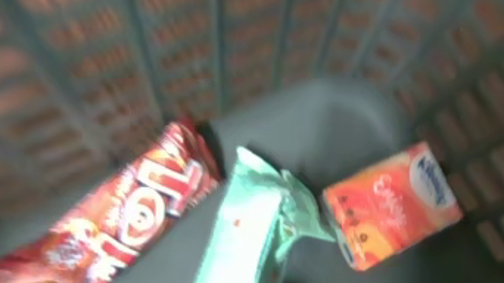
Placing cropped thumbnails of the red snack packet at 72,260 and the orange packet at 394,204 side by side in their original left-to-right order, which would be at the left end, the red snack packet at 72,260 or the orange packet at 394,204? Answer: the red snack packet
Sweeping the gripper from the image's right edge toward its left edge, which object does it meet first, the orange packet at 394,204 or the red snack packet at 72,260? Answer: the orange packet
